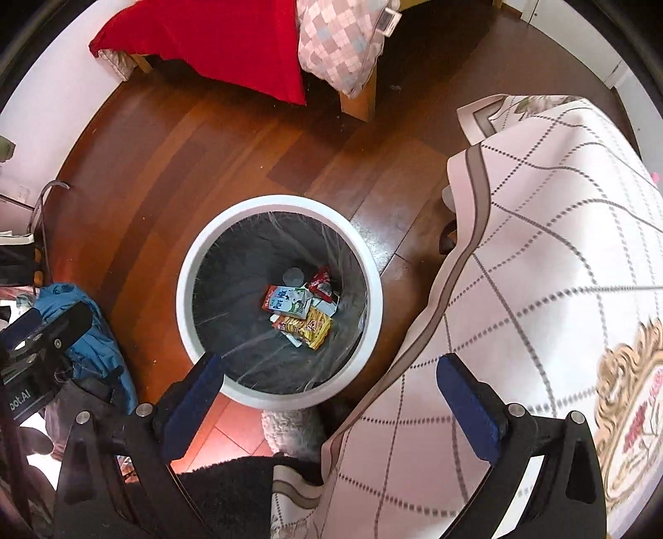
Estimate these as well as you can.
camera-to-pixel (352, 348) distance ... 0.270 m
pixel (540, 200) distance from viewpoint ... 0.137 m
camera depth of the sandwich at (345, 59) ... not in view
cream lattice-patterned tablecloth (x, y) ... (538, 270)
